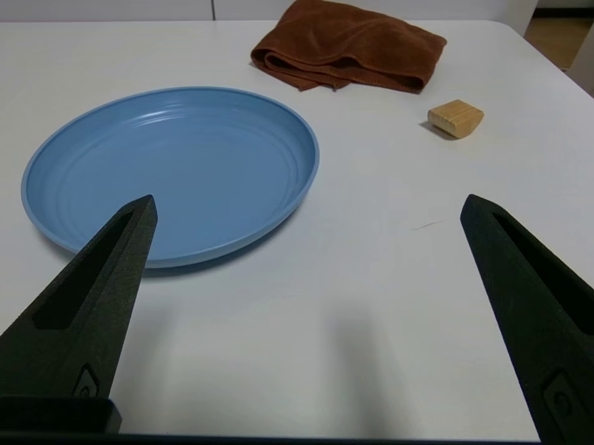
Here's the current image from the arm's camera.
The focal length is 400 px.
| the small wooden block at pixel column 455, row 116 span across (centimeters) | 4 |
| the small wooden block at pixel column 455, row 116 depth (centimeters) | 33 |
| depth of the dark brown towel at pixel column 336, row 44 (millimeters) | 427 |
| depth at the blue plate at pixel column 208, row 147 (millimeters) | 322 |
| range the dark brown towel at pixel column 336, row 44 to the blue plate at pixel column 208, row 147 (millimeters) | 206 |
